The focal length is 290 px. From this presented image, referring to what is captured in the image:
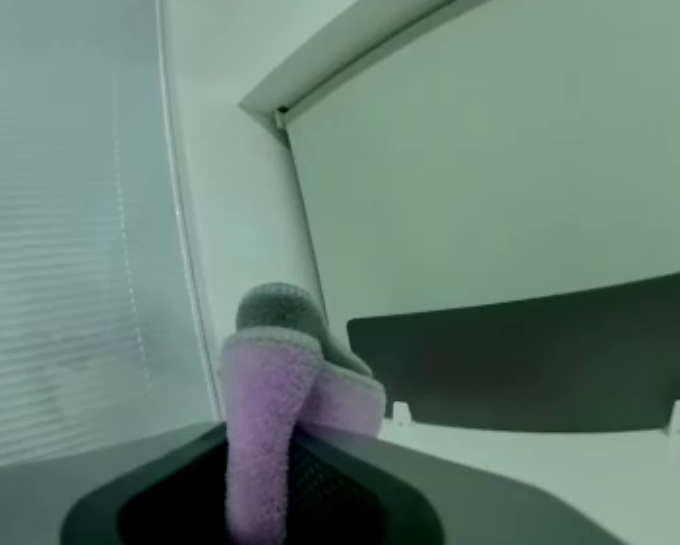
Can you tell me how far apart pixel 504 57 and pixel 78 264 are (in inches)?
44.55

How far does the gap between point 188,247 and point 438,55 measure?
867 mm

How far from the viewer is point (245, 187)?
883mm

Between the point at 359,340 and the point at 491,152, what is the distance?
559 millimetres

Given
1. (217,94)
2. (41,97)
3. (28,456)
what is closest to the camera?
(28,456)

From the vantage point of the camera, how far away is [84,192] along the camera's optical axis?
50.8 cm

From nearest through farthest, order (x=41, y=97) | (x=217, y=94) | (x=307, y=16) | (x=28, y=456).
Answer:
(x=28, y=456) → (x=41, y=97) → (x=307, y=16) → (x=217, y=94)

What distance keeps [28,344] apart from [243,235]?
0.629 metres

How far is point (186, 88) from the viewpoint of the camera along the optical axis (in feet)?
2.504

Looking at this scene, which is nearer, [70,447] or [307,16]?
[70,447]

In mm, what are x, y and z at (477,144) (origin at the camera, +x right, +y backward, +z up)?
(354, -710, 315)

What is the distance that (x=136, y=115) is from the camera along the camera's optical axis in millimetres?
636

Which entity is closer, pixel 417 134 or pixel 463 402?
pixel 463 402

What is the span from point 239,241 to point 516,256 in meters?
0.730

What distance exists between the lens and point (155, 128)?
0.681 m

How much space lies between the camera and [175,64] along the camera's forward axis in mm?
741

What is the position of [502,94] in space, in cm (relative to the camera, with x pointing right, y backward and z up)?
(41.9, -65.6, 43.0)

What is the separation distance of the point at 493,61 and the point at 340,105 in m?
0.471

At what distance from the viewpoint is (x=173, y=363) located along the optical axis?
2.052ft

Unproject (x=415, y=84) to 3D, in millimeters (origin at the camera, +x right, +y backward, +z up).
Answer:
(232, -771, 523)

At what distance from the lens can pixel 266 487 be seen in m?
0.076

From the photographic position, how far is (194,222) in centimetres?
71.5

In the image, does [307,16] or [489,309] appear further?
[307,16]
